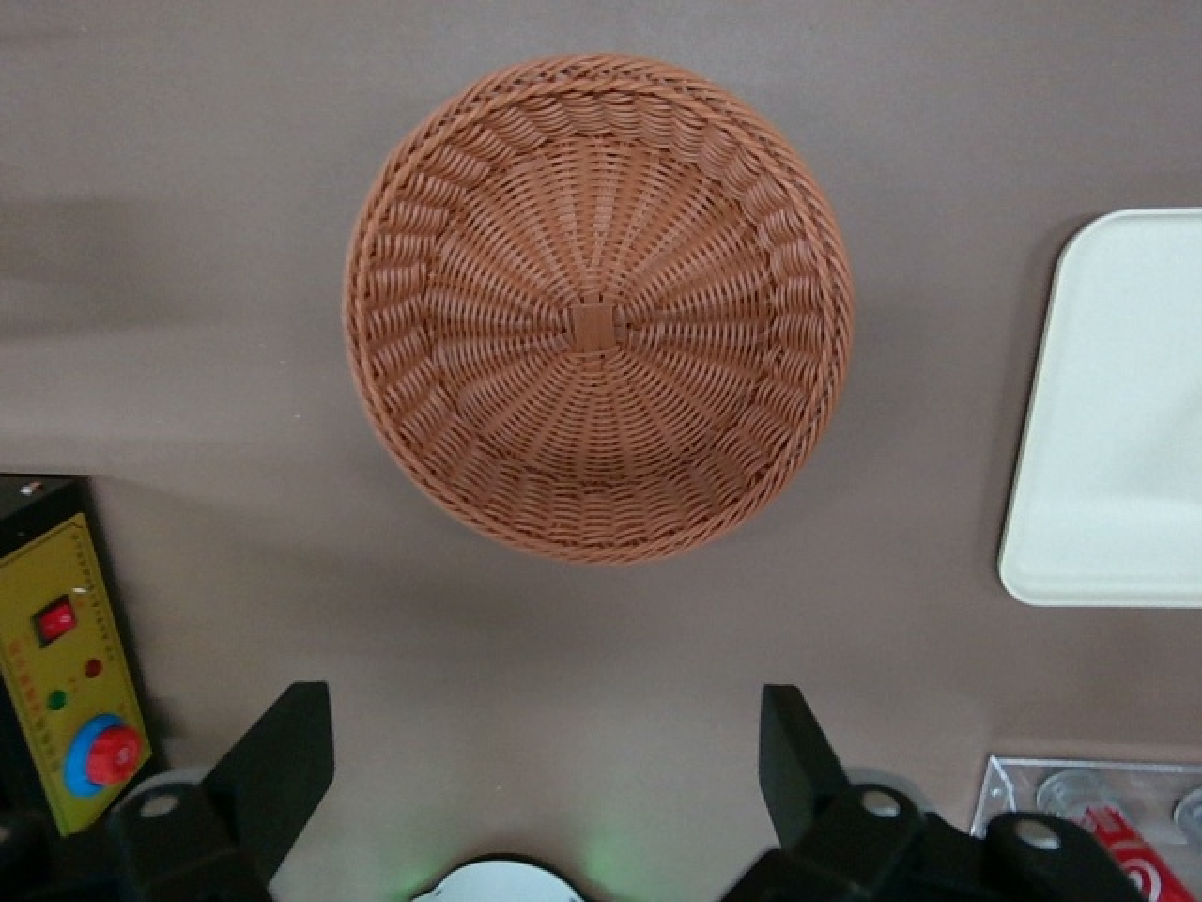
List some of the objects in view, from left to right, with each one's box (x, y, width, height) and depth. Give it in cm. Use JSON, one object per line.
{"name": "yellow black control box", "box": [0, 475, 152, 361], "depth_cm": 52.5}
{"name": "brown wicker basket", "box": [346, 56, 507, 508], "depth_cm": 45.8}
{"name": "clear plastic container", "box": [971, 755, 231, 143], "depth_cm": 57.1}
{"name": "white plastic tray", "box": [999, 209, 203, 398], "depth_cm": 49.2}

